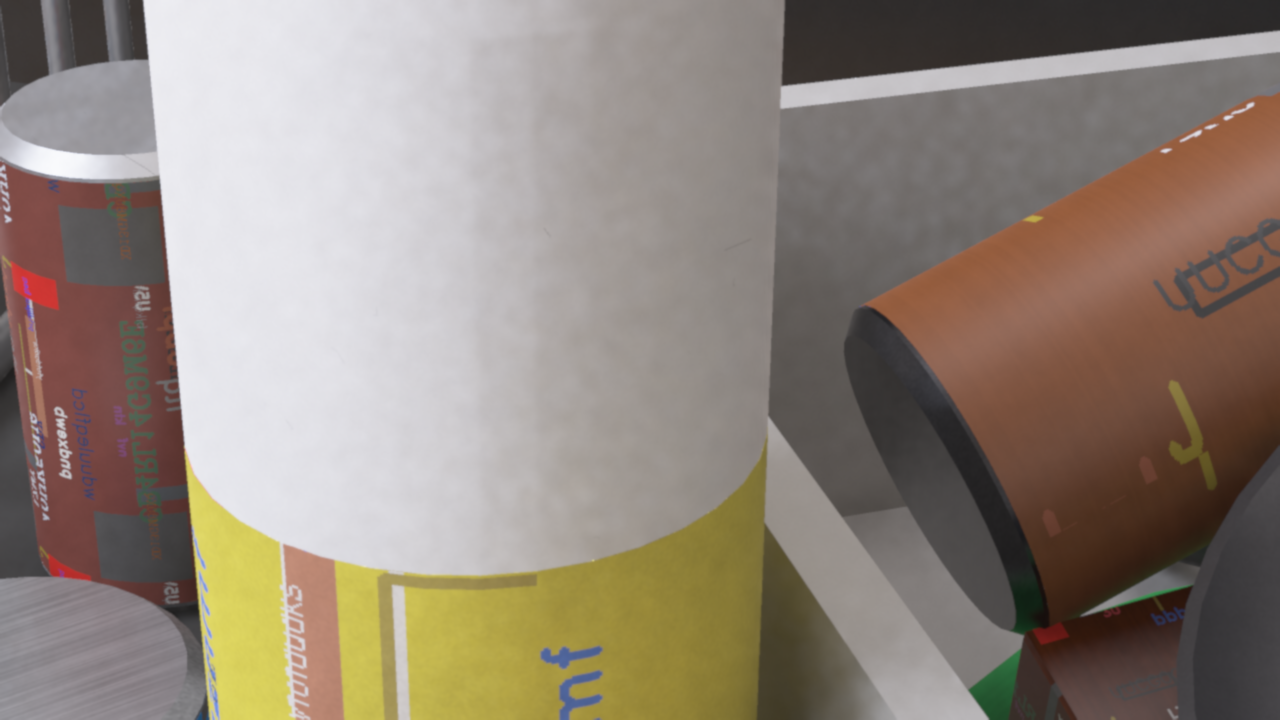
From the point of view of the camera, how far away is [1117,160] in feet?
1.975

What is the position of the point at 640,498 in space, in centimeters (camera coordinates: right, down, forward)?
(0.0, 1.9, 33.0)

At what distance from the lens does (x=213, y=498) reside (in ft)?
1.128

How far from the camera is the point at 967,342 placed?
0.448m

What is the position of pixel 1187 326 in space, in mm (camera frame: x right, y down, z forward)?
(101, -6, 445)

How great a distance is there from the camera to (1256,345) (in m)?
0.445

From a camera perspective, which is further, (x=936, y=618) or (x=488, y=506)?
(x=936, y=618)

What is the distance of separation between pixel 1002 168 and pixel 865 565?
0.724 feet

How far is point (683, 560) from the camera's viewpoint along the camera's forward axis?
341 mm

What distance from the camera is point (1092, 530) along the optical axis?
17.55 inches

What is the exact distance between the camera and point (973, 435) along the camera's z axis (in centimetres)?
44.0

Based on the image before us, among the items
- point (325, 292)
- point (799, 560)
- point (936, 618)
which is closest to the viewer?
point (325, 292)

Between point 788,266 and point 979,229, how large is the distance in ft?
0.166

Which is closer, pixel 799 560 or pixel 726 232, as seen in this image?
pixel 726 232

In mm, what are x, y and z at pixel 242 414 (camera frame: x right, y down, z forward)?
(-54, 7, 329)

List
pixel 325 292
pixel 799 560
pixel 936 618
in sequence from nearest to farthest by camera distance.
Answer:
pixel 325 292, pixel 799 560, pixel 936 618

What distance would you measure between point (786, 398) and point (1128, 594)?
0.098 meters

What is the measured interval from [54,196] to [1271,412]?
0.267 metres

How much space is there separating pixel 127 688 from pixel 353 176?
23.5 centimetres

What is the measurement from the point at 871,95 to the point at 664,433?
0.858ft

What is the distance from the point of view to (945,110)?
0.580 m

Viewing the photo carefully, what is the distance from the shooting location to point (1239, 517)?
434mm
